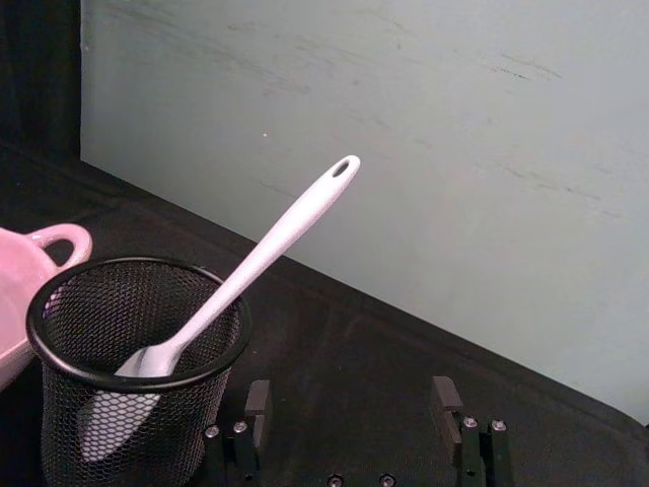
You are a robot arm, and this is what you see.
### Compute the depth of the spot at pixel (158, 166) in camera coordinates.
0.824 metres.

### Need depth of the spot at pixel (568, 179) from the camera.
0.602 metres.

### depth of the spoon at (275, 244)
0.186 metres.

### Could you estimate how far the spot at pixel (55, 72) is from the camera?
0.742 metres.

